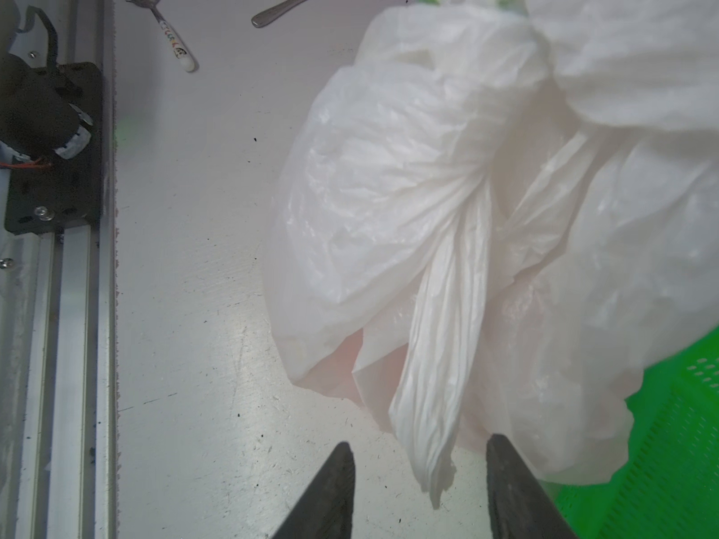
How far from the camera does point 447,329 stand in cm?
8.3

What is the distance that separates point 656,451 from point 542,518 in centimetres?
28.6

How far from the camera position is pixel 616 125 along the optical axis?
0.07m

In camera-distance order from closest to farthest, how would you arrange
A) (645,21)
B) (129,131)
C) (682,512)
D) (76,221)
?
(645,21) → (682,512) → (76,221) → (129,131)

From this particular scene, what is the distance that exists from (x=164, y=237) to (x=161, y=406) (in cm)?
15.0

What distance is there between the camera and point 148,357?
28.5 cm

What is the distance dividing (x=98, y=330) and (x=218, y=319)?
99 millimetres

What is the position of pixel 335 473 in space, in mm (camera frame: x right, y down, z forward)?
(-5, 47, 73)

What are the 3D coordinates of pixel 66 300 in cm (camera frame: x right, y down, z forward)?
(-25.6, 2.7, 30.8)

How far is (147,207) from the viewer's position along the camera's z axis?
1.127ft

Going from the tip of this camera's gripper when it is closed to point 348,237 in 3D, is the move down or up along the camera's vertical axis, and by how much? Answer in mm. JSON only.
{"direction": "up", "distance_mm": 63}

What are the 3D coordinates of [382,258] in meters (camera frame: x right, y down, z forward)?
(0.008, -0.003, 0.088)

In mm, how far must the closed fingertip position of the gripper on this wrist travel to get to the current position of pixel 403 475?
173

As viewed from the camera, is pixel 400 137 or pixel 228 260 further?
pixel 228 260

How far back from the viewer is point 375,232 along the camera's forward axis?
0.09 meters

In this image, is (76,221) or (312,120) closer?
(312,120)

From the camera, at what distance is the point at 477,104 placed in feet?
0.24

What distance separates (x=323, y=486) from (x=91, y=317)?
0.32 meters

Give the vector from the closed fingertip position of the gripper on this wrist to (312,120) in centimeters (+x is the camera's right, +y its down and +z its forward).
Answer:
(-3.0, -10.4, 2.1)

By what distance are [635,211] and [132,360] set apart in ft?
1.15

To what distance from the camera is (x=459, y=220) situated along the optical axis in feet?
0.27

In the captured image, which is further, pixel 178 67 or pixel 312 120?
pixel 178 67

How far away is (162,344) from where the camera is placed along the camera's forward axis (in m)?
0.29

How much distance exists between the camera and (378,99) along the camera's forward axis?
9.3cm

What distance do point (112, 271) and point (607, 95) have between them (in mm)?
383

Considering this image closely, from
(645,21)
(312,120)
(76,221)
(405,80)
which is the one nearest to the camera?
(645,21)

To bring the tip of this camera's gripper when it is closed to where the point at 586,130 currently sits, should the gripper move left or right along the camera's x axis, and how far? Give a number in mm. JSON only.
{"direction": "right", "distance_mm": 46}
